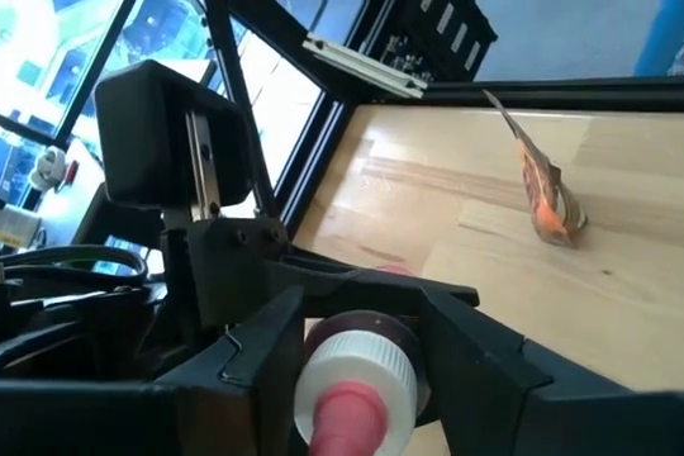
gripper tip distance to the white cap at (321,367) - 2.8 centimetres.
